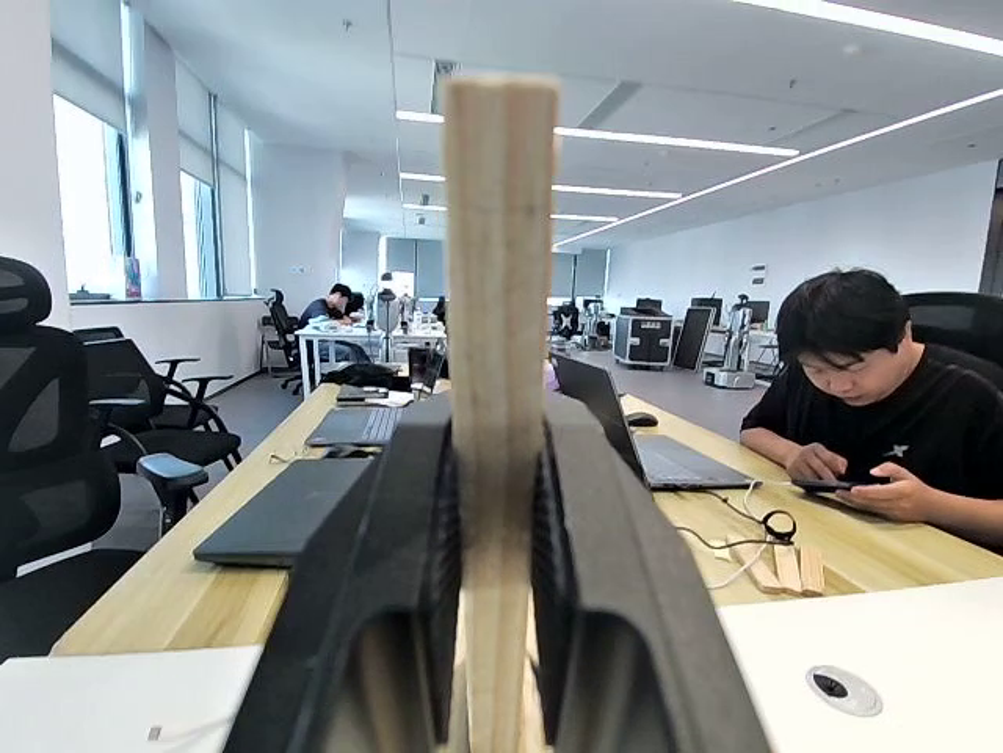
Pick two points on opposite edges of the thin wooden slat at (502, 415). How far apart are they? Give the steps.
Physical size: about 1.4 cm
Endpoints: (452, 413), (542, 417)
Size in pixels = sqrt((542 - 452)^2 + (417 - 413)^2) = 90 px
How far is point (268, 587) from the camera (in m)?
0.542
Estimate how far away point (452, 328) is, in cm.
6.6
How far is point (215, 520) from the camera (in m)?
0.693
